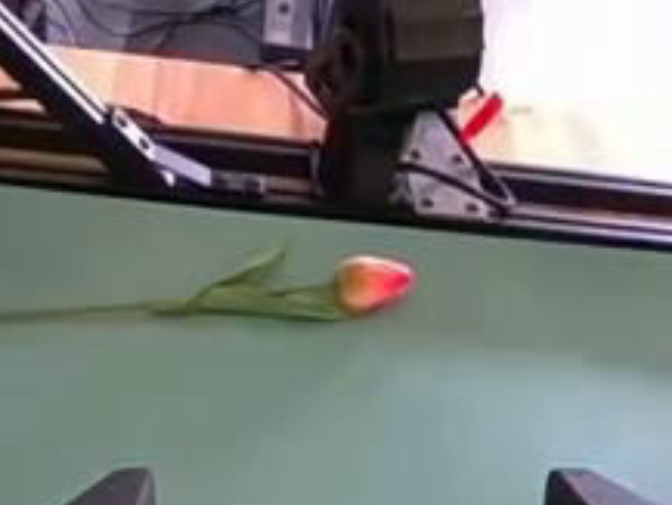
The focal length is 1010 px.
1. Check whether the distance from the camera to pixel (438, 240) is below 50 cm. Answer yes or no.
No
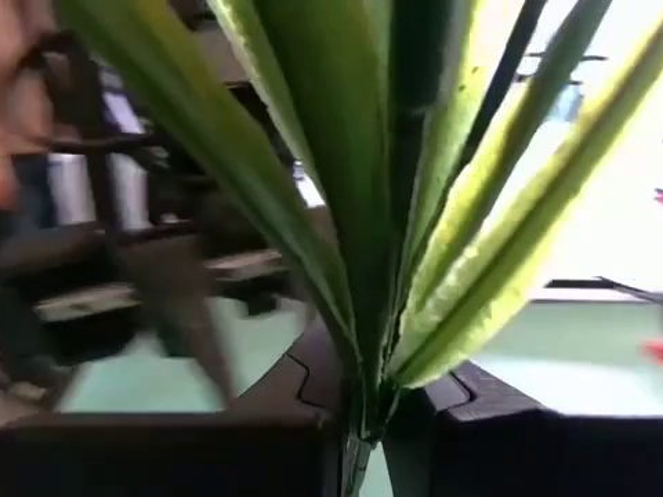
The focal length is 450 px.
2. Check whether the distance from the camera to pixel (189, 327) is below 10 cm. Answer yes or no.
No
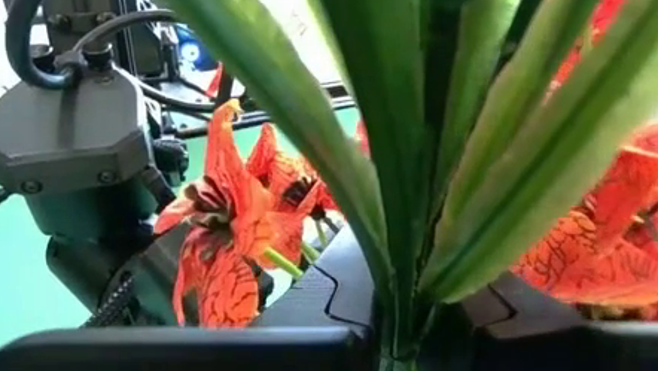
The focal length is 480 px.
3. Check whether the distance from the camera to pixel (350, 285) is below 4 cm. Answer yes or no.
No
